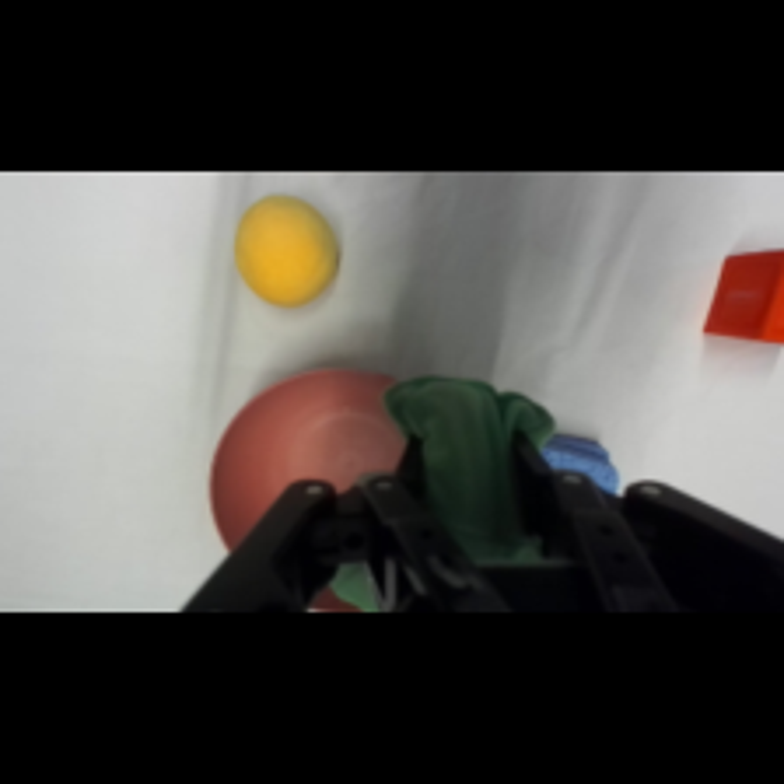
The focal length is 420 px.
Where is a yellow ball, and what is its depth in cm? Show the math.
Location: (285, 250)
Edges: (236, 252), (337, 252)
Span in pixels = 337 − 236 = 101 px
Physical span ≈ 6.1 cm
Depth = focal length × physical span / span in pixels = 420 × 6.1 / 101 = 25.4 cm
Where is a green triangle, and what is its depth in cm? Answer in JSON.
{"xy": [463, 460], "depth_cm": 14.5}
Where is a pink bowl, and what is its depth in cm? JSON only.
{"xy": [299, 460], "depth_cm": 33.2}
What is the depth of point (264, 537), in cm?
9.4
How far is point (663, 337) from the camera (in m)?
0.321
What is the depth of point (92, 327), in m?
0.314
